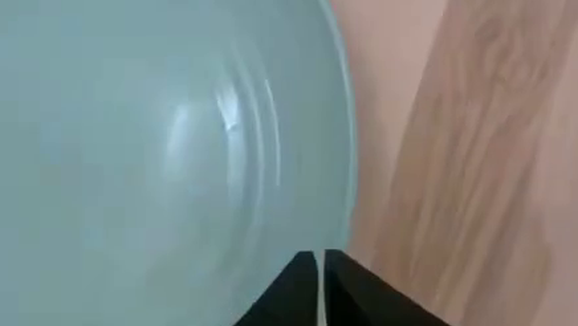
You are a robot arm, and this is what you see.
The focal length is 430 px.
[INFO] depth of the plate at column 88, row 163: 17 cm
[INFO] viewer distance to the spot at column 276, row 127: 17 cm
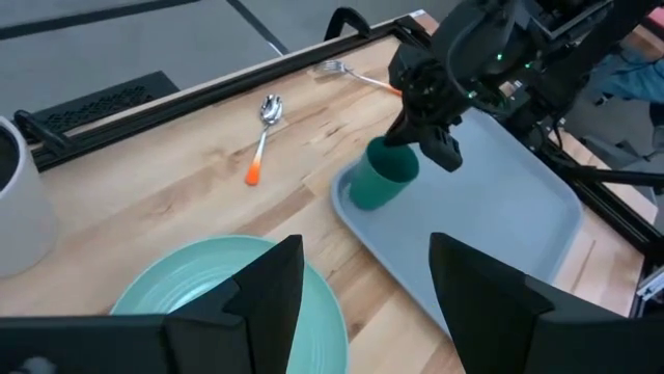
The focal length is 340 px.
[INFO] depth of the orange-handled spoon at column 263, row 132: 54 cm
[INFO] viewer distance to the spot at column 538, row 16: 31 cm
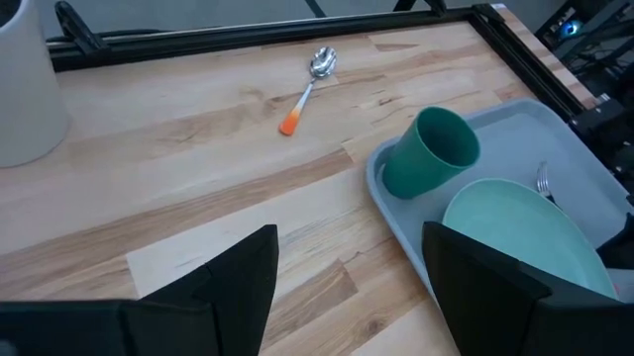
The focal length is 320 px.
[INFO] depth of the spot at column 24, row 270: 26 cm
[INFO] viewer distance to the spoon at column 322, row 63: 47 cm
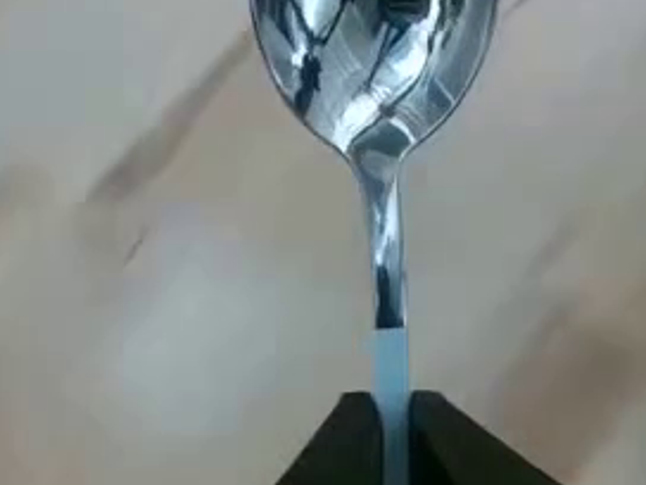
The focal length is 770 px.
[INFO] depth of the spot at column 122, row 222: 18 cm
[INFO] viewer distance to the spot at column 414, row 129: 10 cm
